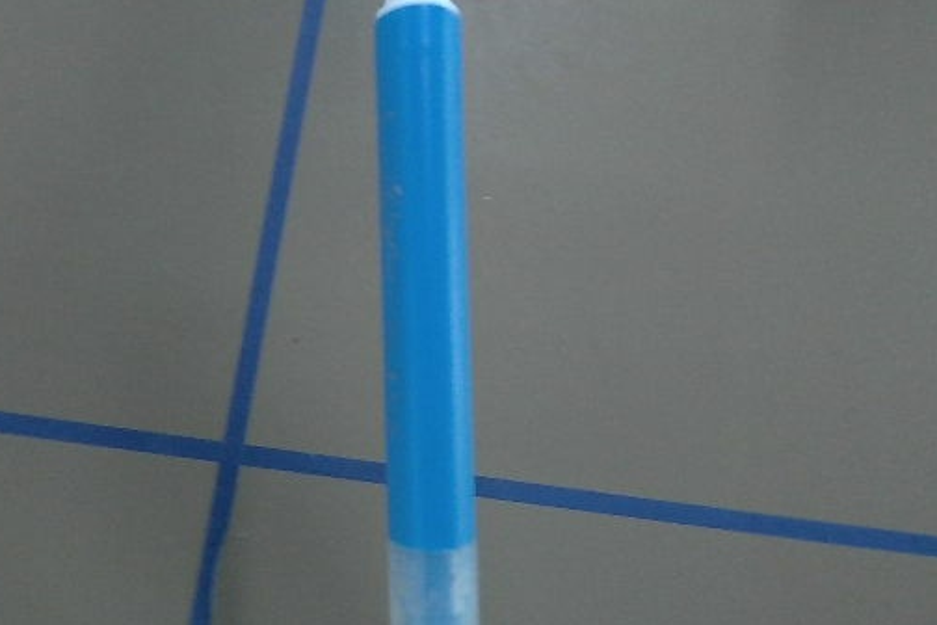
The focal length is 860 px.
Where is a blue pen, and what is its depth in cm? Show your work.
Position in the image: (421, 28)
Endpoints: (386, 344), (470, 342)
Size in pixels = sqrt((470 - 386)^2 + (344 - 342)^2) = 84 px
True size ≈ 1.4 cm
Distance = focal length * true size / size in pixels = 860 * 1.4 / 84 = 14.3 cm
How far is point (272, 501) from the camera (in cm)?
42.8
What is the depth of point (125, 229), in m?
0.43
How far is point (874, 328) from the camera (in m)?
0.45
